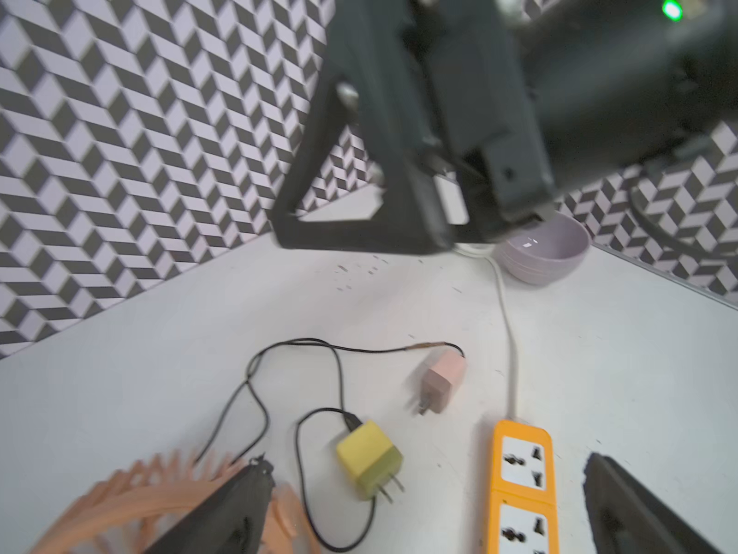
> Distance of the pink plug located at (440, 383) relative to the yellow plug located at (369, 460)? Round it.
Roughly 0.09 metres
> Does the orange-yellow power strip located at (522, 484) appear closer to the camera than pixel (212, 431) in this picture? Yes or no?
Yes
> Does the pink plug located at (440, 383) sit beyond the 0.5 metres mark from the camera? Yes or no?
No
